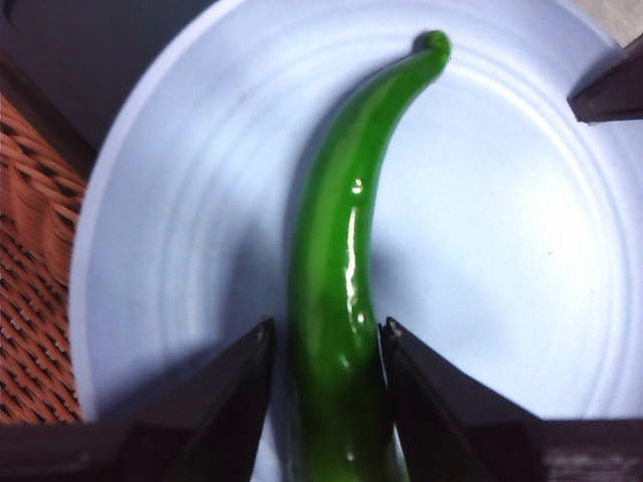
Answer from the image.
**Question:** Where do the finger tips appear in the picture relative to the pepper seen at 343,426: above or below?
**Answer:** above

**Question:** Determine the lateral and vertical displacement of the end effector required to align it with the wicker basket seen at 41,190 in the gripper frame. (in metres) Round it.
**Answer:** left by 0.11 metres, up by 0.03 metres

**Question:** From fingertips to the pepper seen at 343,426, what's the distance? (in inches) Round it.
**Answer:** around 1 inch

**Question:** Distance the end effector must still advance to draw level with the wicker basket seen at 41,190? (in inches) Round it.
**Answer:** around 2 inches

